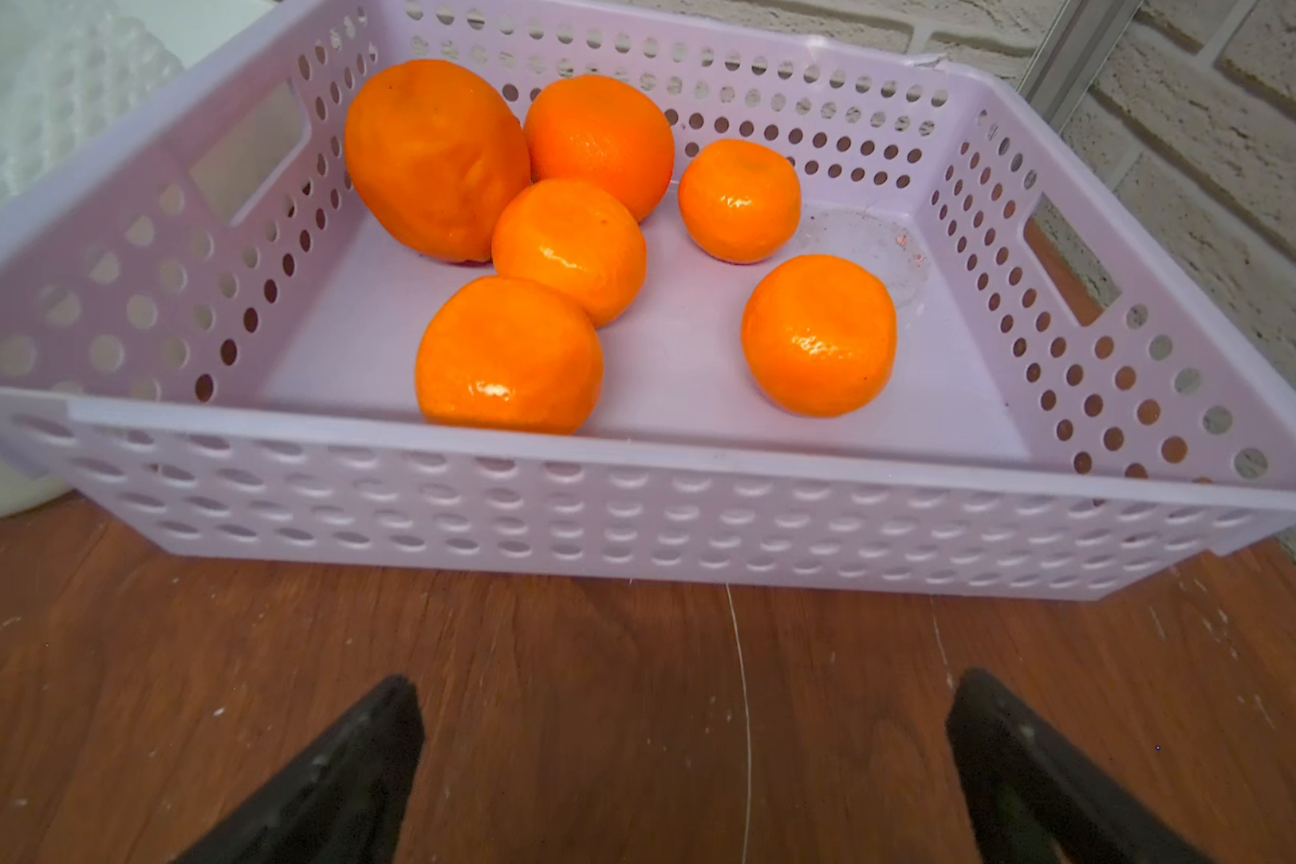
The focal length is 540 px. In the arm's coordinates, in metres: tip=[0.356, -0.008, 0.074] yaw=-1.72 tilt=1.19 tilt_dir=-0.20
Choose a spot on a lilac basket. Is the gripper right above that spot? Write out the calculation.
Lilac basket: at (694, 507)
Where the gripper would land: (657, 771)
Gap right in the image ≈ 0.001 m
Gap up in the image ≈ 0.039 m
Image right, in the arm's axes = (cos(yaw), sin(yaw)) = (cos(-1.72), sin(-1.72)) = (-0.149, -0.989)
Image up, in the arm's axes = (-sin(yaw), cos(yaw)) = (0.989, -0.149)
Move = gap right · image right + gap up · image up = 0.001 · (-0.149, -0.989) + 0.039 · (0.989, -0.149) = (0.038, -0.007) m
Target = tip + move = (0.356, -0.008) + (0.038, -0.007) = (0.394, -0.015) m
Distance to move = √(0.038² + (-0.007)²) = 0.039 m
Lined up (within 0.02 m)? 0.039 ≥ 0.02, so no
